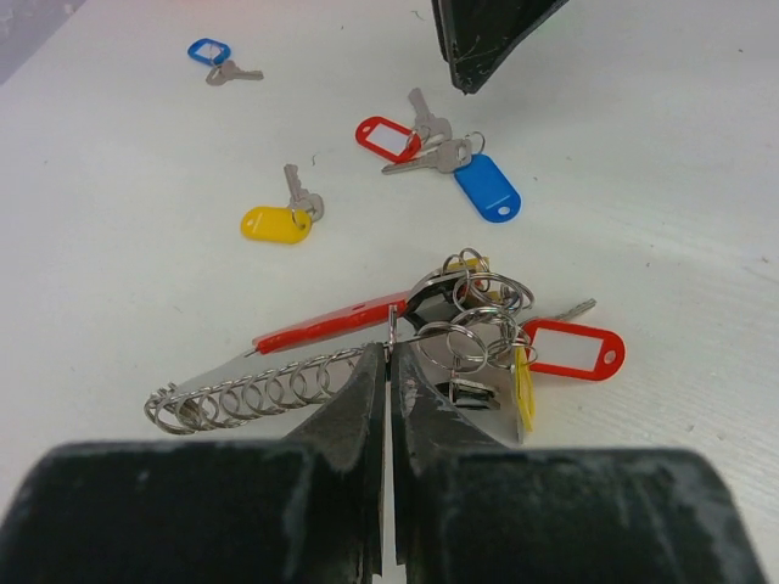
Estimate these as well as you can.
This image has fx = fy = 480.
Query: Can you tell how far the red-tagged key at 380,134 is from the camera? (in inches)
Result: ~11.4 in
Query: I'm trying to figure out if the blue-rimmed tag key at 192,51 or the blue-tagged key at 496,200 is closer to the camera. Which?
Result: the blue-tagged key
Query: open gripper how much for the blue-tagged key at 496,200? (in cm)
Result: ~2.2 cm
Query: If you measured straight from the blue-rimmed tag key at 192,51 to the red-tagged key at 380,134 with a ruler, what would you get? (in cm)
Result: ~21.3 cm
